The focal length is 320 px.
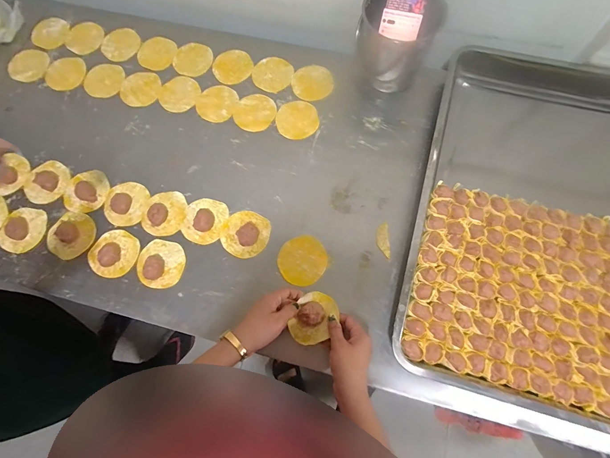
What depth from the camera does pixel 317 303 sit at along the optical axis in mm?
497

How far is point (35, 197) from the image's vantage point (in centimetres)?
58.8

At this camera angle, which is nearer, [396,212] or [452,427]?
[396,212]

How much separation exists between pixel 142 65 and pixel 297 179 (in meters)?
0.416

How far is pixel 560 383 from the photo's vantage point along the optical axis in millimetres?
440

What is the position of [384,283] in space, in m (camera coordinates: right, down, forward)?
(0.132, 0.089, 0.526)

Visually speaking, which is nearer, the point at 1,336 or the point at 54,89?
the point at 1,336

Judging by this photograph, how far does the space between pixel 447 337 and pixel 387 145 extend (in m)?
0.341

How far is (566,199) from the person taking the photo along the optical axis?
30.51 inches

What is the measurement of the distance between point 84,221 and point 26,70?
36.9 cm

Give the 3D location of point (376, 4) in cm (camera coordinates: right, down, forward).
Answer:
(12.2, -37.9, 54.0)

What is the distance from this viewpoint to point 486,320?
0.473 meters

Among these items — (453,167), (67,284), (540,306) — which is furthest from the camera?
(453,167)

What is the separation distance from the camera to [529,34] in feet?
1.920

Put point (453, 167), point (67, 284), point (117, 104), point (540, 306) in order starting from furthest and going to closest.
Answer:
1. point (453, 167)
2. point (117, 104)
3. point (67, 284)
4. point (540, 306)

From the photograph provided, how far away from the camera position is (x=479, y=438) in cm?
110.4

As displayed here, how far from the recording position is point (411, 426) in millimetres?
1187

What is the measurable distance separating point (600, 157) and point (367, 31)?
23.42 inches

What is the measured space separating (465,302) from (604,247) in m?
0.235

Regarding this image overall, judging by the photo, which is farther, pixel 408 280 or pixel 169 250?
pixel 169 250

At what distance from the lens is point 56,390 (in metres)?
0.706

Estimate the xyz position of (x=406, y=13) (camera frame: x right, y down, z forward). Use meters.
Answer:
(0.173, -0.367, 0.544)

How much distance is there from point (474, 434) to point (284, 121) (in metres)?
1.215
